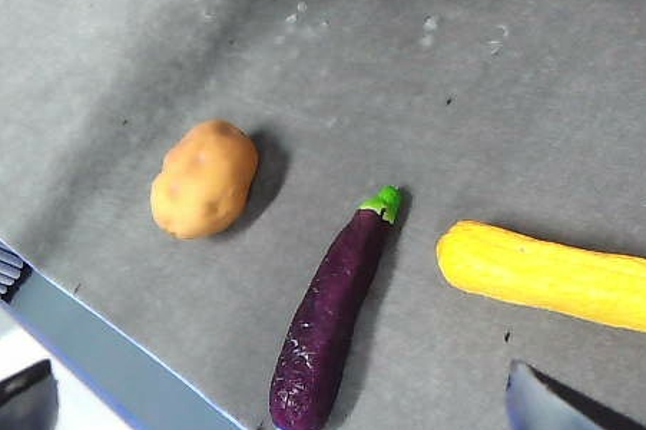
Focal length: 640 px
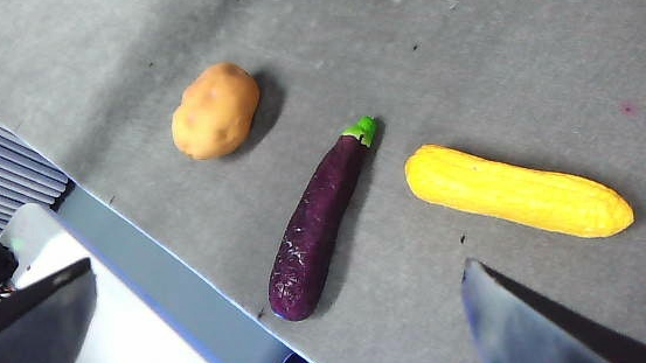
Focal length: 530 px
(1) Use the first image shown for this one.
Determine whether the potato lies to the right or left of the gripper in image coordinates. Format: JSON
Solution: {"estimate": "left"}
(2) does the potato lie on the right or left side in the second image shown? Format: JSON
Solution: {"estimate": "left"}
